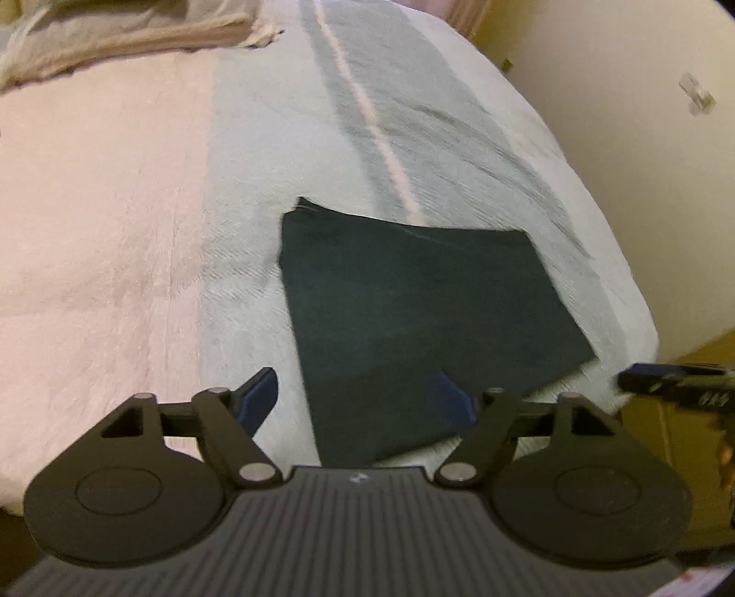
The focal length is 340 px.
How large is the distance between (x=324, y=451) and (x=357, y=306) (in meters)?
0.135

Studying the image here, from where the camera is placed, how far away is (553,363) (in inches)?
13.70

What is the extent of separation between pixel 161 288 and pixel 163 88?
0.417 metres

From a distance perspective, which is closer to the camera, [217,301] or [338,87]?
[217,301]

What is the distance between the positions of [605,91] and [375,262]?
1.704 meters

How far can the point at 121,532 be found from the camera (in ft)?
0.124

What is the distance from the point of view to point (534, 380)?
329 mm

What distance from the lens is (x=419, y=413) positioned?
28.0 centimetres

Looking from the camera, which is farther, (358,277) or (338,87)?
(338,87)

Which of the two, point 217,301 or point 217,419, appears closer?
point 217,419

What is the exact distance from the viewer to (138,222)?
1.044 feet

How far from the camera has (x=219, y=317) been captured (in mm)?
293

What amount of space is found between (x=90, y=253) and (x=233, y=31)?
22.03 inches

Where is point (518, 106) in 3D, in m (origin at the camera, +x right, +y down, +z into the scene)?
(0.391, -0.505, 0.701)

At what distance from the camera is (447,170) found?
1.565 feet

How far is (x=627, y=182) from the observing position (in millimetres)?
1160

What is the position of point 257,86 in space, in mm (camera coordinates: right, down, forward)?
(-186, -376, 482)

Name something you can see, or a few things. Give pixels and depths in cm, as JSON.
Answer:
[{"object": "bed cover", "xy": [114, 230], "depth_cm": 30.5}, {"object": "dark green pants", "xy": [413, 312], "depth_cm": 33.1}, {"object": "cream wall", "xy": [620, 92], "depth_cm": 102.7}]
